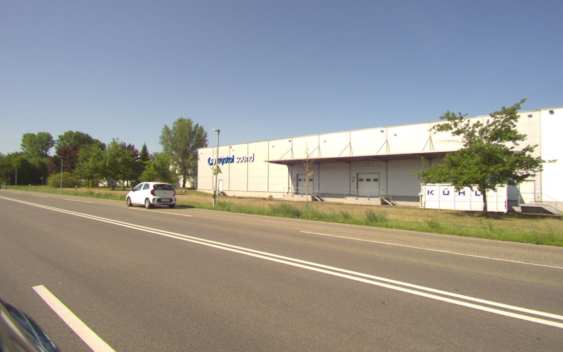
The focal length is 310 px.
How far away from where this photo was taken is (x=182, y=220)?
39.1 feet

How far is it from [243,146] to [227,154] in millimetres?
4745

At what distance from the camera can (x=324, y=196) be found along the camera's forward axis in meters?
44.0

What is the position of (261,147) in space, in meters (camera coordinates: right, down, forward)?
(-3.30, -4.62, 52.24)

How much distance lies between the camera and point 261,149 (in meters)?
52.3

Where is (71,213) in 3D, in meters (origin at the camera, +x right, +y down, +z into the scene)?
(-9.33, 1.63, 13.66)

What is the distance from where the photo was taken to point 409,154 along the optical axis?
3158 cm

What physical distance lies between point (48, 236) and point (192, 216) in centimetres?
637

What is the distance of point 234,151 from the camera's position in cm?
5688

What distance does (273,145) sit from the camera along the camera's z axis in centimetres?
5066

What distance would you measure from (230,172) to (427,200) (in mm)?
36587

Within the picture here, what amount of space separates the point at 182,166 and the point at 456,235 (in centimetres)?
7398

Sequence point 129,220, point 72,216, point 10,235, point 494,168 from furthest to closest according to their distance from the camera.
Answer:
point 494,168 → point 72,216 → point 129,220 → point 10,235

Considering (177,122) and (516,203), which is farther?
(177,122)

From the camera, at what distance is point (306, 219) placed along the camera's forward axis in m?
13.3

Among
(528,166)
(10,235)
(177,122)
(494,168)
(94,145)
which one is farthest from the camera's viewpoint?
(177,122)

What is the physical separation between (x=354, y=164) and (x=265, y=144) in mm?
16685

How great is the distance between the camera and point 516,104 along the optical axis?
15.3 metres

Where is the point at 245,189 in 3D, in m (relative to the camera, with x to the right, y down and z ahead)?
(-6.33, 2.37, 54.73)

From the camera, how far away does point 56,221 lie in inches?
440

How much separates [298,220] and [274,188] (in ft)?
121
